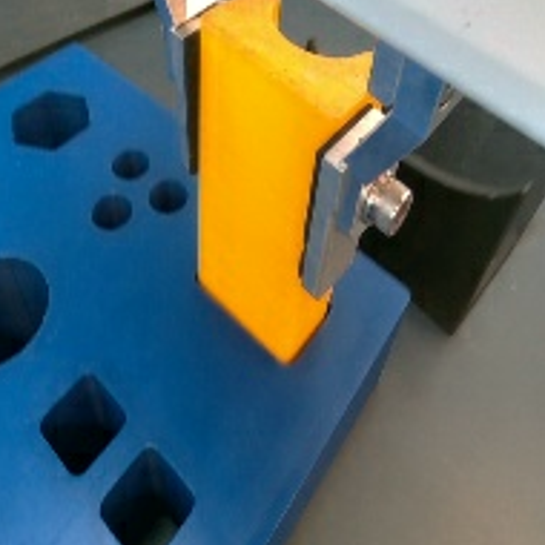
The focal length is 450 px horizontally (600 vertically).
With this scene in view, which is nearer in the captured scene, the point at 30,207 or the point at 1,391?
the point at 1,391

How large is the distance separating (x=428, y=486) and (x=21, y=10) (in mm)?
374

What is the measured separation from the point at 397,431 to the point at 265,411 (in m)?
0.085

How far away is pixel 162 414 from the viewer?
149 mm

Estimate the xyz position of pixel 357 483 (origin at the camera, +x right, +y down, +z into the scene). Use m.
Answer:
(0.037, 0.069, 0.196)

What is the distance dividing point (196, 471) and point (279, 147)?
7.9cm

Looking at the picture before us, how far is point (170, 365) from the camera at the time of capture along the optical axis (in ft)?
0.524

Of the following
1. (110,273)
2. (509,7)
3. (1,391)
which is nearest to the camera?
(509,7)

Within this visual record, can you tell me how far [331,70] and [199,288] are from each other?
8.7 cm

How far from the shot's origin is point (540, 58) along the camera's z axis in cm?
6.7

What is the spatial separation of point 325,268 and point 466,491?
125mm

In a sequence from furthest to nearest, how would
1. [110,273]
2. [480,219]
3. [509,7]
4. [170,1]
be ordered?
1. [480,219]
2. [110,273]
3. [170,1]
4. [509,7]

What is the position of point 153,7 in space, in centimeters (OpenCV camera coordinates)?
(-11.0, -18.3, 41.0)

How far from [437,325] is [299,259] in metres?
0.139

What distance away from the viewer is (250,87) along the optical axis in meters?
0.119

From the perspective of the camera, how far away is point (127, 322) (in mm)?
167

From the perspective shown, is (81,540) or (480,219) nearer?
(81,540)

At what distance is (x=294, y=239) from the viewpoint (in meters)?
0.131

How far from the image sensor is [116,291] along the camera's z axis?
17.5 centimetres

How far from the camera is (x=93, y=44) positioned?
0.370m

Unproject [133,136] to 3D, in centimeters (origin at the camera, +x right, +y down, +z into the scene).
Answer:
(-7.1, -5.2, 22.7)

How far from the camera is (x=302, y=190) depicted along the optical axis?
0.398 ft

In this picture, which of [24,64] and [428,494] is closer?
[428,494]
